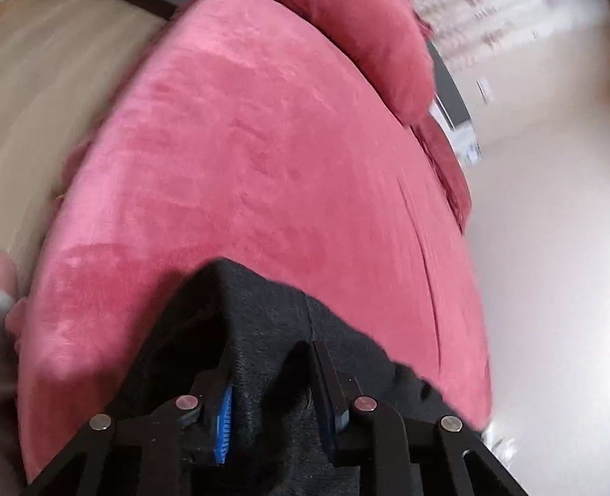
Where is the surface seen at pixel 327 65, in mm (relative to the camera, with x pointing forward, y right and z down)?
(635, 68, -465)

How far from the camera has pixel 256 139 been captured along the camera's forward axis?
1.021 feet

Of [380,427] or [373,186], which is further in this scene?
[373,186]

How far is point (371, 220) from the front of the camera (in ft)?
1.477

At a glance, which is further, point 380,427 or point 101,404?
point 101,404

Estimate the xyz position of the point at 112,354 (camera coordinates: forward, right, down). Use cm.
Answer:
(14.4, -12.0, 6.6)

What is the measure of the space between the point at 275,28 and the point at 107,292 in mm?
646

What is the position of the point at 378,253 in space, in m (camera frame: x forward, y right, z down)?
(0.430, 0.111, 0.008)

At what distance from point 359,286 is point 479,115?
8.333 feet

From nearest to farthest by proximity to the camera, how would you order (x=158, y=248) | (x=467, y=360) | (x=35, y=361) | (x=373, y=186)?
1. (x=35, y=361)
2. (x=158, y=248)
3. (x=373, y=186)
4. (x=467, y=360)

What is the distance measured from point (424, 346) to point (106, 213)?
511 mm

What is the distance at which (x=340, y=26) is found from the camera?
73.2 centimetres

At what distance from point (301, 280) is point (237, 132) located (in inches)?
6.78

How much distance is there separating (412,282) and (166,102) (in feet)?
1.561

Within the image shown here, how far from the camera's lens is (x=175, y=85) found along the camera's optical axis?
252mm

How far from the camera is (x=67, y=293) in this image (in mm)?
135

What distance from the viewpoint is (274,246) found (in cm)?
27.3

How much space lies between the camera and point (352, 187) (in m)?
0.443

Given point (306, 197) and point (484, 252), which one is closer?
point (306, 197)

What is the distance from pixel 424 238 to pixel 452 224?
0.656 metres

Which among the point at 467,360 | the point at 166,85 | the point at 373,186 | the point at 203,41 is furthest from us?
the point at 467,360

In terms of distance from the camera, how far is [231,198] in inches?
10.09

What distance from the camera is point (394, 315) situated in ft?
1.335
